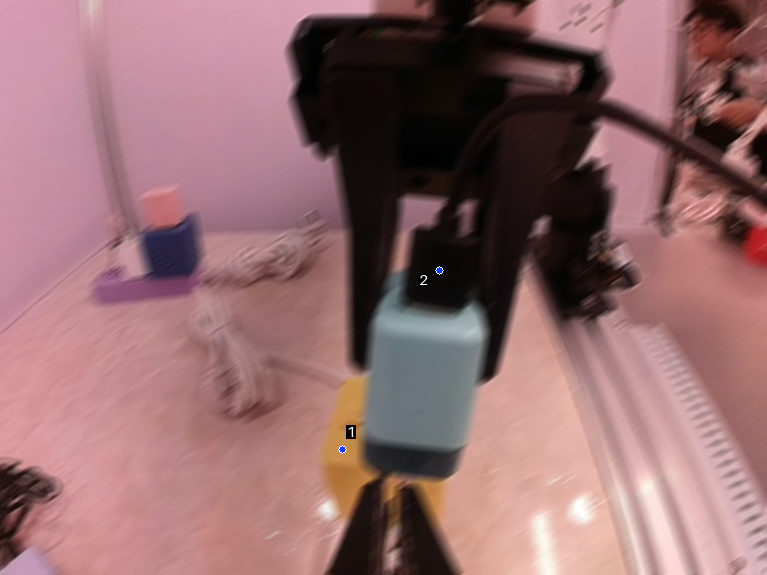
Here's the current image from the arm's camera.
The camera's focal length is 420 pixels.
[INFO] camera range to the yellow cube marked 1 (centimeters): 18.6
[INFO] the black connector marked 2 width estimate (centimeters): 1.5
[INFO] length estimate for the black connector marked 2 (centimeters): 2.1
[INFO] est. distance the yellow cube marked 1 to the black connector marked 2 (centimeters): 12.8
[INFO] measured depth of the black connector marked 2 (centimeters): 9.1
